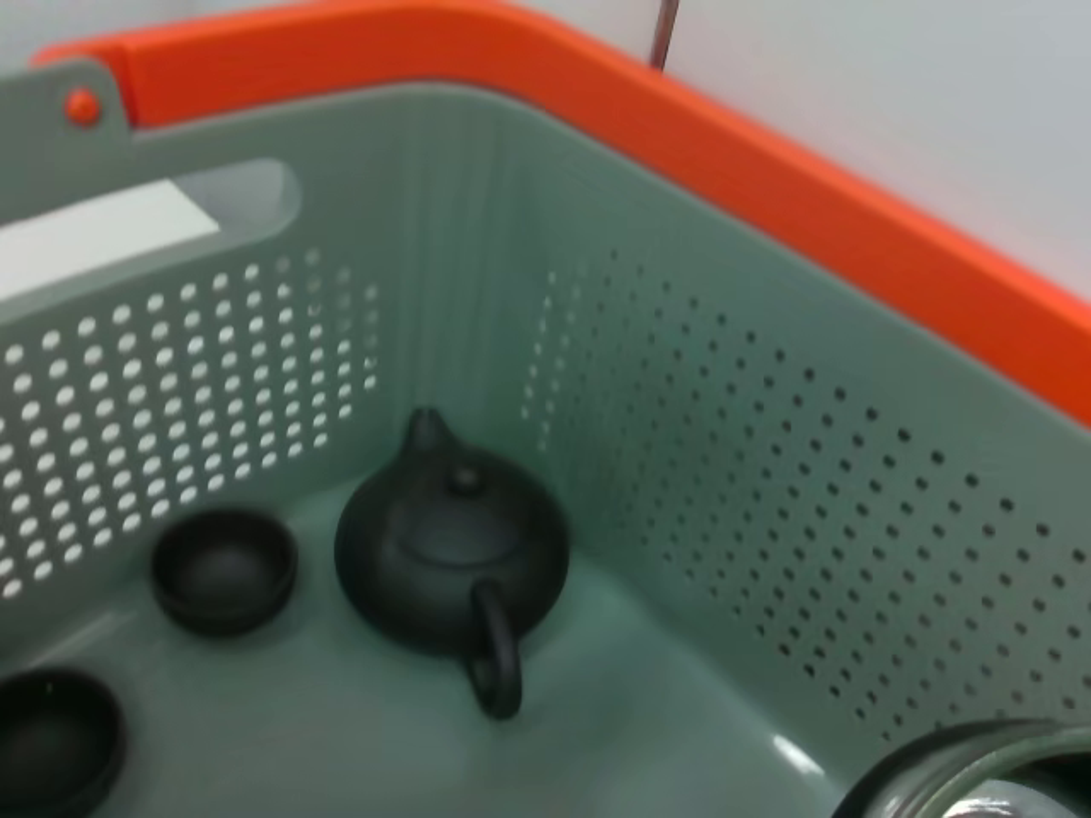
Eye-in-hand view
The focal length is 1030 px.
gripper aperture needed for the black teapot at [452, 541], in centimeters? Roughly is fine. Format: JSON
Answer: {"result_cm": 8}
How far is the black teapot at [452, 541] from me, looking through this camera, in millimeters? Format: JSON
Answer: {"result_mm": 346}
